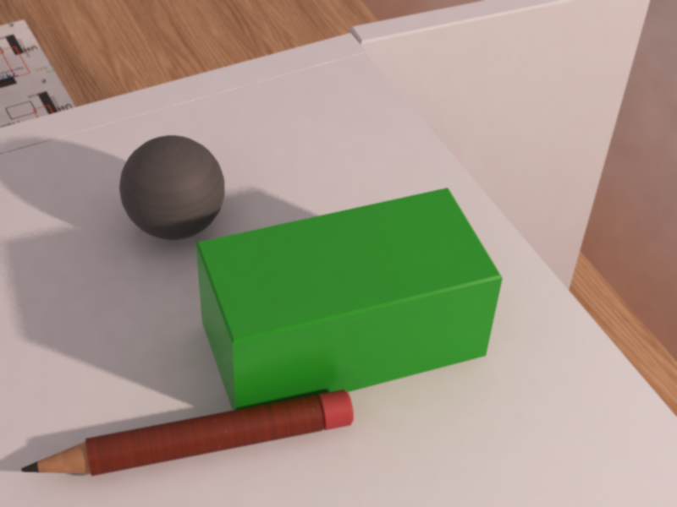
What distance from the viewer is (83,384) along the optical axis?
38.6 centimetres

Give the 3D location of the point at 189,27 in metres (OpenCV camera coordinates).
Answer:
(-0.166, -0.252, 1.244)

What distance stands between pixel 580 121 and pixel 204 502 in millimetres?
360

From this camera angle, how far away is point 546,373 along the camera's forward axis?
1.299 ft

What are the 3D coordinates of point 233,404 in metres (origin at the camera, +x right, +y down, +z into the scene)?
(-0.035, 0.051, 0.374)

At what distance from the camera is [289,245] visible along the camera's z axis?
375 mm

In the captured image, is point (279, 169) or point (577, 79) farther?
point (577, 79)

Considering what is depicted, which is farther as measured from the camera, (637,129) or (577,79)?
(637,129)

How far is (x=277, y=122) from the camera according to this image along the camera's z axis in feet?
1.592

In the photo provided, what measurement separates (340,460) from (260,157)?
152 millimetres

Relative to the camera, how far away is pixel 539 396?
1.276ft

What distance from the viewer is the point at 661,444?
377 millimetres

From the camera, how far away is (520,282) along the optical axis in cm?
42.6

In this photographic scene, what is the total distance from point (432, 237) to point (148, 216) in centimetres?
10.7

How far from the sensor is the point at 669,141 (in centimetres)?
103.9

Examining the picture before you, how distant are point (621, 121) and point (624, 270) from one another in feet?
0.551

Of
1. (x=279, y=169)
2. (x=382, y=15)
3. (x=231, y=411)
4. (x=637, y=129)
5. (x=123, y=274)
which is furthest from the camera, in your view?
(x=382, y=15)
